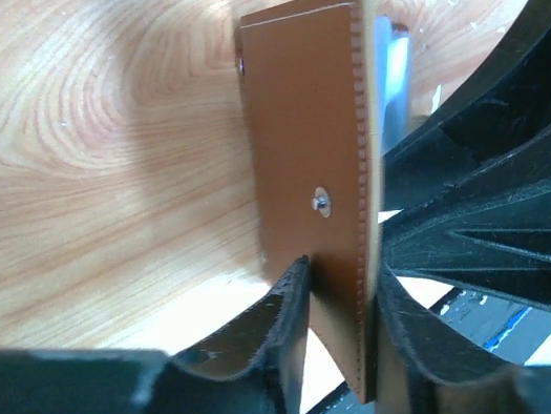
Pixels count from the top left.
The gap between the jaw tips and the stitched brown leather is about seven centimetres.
